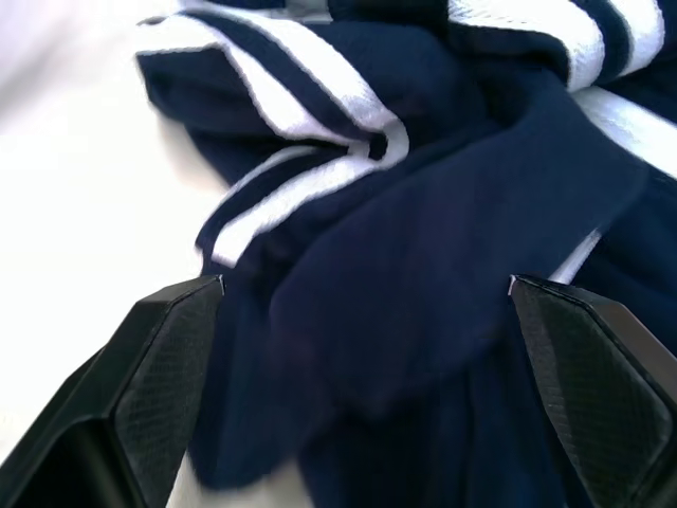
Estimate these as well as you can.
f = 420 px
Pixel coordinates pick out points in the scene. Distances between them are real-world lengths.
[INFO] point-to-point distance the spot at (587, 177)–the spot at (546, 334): 45 millimetres
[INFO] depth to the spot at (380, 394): 100 millimetres
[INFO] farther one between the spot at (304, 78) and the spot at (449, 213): the spot at (304, 78)
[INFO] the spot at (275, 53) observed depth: 135 millimetres
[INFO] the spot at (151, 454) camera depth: 65 millimetres
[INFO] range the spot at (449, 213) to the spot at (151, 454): 82 millimetres
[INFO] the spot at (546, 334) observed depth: 85 millimetres
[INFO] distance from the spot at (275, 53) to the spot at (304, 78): 13 millimetres
